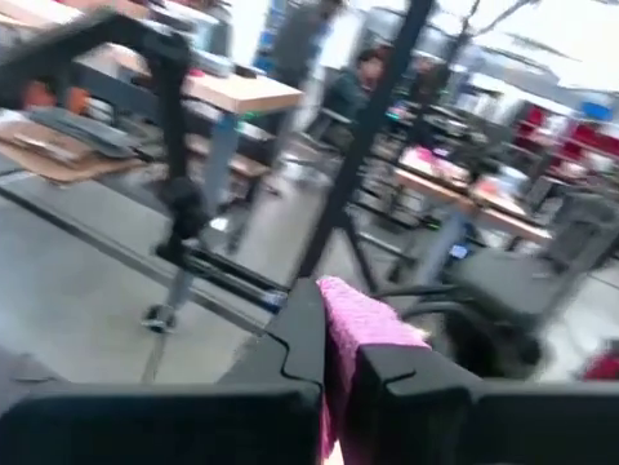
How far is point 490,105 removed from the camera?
4.11m

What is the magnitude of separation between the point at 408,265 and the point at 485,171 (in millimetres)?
1029

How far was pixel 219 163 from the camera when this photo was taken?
54.92 inches

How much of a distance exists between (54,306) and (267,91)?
119.2 cm

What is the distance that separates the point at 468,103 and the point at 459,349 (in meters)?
4.45

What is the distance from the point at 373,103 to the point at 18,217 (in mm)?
2038

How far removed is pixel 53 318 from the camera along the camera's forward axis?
1.53 m

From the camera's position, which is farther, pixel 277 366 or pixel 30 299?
pixel 30 299

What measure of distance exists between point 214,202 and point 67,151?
788mm

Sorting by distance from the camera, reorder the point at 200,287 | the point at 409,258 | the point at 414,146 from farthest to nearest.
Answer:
the point at 409,258 → the point at 414,146 → the point at 200,287

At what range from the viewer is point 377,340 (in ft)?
0.23

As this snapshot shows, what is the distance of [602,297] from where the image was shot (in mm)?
4144

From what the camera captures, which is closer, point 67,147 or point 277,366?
point 277,366

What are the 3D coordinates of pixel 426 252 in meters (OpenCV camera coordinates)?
(0.646, 0.110, 2.393)

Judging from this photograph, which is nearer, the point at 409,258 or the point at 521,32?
the point at 409,258

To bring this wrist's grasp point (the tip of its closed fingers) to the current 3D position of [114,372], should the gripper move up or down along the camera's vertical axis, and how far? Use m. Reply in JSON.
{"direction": "down", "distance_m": 0.480}

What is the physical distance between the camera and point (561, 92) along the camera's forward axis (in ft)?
15.99

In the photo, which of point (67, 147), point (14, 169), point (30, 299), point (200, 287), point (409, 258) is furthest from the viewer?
point (409, 258)

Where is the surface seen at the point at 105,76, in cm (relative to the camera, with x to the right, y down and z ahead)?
(-106.4, -81.0, 207.6)

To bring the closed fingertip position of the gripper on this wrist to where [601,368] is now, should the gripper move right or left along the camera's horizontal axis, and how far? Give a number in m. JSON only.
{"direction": "right", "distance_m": 1.617}

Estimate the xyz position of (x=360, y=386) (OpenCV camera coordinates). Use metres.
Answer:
(0.008, 0.025, 0.068)

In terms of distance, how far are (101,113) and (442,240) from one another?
91.65 inches

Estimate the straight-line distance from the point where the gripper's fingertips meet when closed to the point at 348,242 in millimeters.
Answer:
595

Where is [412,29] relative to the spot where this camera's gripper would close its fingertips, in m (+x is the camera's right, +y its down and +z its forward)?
(0.139, -0.298, 0.474)

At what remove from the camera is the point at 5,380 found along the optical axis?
500mm

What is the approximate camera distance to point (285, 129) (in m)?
1.91

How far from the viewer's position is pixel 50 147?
5.537 feet
